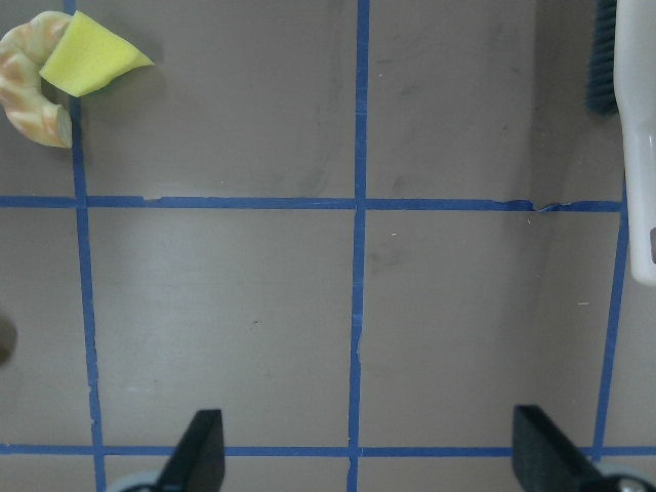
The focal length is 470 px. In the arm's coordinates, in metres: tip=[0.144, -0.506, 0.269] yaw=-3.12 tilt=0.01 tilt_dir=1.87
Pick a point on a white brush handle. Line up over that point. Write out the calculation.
White brush handle: at (633, 76)
Where the gripper would land: (343, 279)
Gap right in the image ≈ 0.216 m
Gap up in the image ≈ 0.160 m
Image right, in the arm's axes = (cos(yaw), sin(yaw)) = (cos(-3.12), sin(-3.12)) = (-1.000, -0.022)
Image up, in the arm's axes = (-sin(yaw), cos(yaw)) = (0.022, -1.000)
Move = gap right · image right + gap up · image up = 0.216 · (-1.000, -0.022) + 0.160 · (0.022, -1.000) = (-0.212, -0.165) m
New position = tip + move = (0.144, -0.506) + (-0.212, -0.165) = (-0.068, -0.671) m
Length of the move = √((-0.212)² + (-0.165)²) = 0.269 m
Lined up already (within 0.02 m)? 0.269 ≥ 0.02, so no
